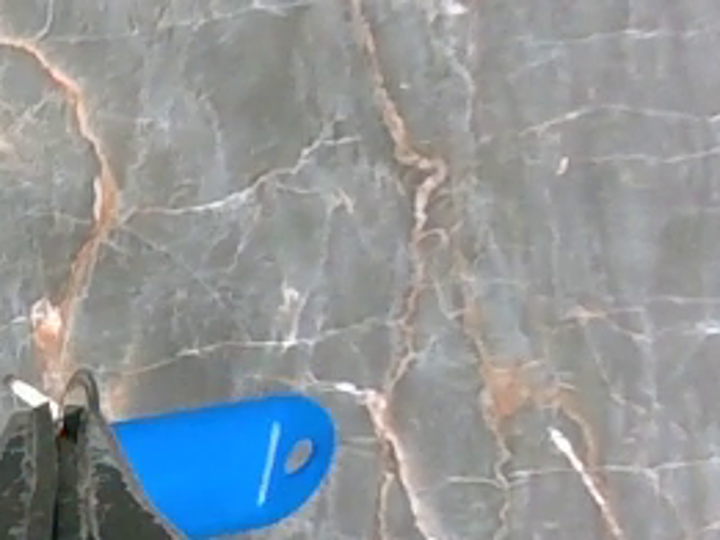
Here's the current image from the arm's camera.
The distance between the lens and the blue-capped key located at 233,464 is 19.9 centimeters.
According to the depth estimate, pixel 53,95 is 21.6 centimeters from the camera.
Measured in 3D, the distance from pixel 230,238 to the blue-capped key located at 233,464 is 4.8 centimeters.
